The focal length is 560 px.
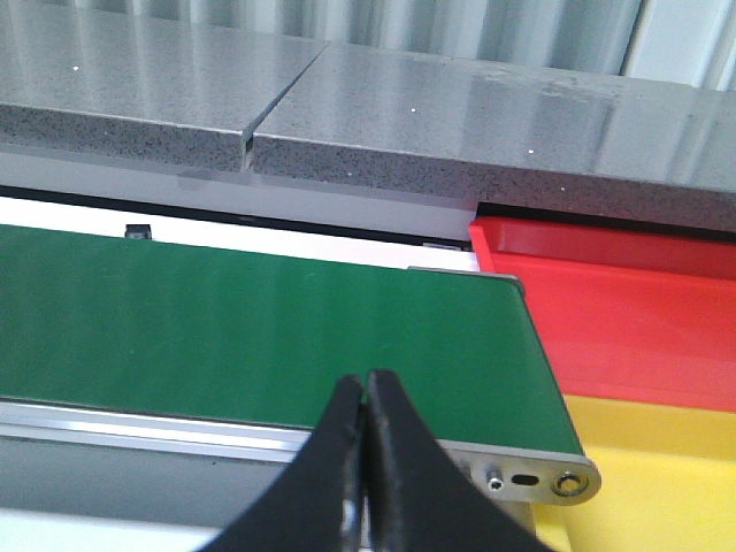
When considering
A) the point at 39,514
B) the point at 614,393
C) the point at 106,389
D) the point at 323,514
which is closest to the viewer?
the point at 323,514

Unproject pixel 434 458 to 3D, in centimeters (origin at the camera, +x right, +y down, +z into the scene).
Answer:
(1.0, 2.8, 8.1)

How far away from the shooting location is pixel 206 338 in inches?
11.49

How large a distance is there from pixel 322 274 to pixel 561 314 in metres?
0.225

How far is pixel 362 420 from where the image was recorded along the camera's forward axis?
0.093 m

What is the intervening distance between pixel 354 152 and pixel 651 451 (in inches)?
12.84

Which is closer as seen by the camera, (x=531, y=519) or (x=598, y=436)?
(x=531, y=519)

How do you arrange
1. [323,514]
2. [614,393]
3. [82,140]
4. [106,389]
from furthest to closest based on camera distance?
[82,140] > [614,393] > [106,389] > [323,514]

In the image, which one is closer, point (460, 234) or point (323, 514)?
point (323, 514)

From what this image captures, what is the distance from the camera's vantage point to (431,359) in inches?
11.65

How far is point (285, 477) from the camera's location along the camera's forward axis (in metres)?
0.076

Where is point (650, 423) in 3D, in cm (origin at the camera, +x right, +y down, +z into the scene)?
(17.0, 9.6, 34.1)

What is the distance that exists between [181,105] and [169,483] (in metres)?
0.403

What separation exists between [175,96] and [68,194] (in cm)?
14.5

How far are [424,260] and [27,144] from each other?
14.87 inches

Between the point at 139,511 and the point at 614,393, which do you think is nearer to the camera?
the point at 139,511

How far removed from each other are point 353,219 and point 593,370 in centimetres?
26.1

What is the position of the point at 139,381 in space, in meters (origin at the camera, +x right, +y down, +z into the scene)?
(-0.103, 0.054, 0.260)

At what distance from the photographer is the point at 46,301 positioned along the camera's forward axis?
0.999ft

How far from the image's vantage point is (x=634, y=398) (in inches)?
13.43

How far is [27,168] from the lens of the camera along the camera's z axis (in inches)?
21.61

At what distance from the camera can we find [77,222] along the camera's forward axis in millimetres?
532

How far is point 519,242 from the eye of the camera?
0.547 m
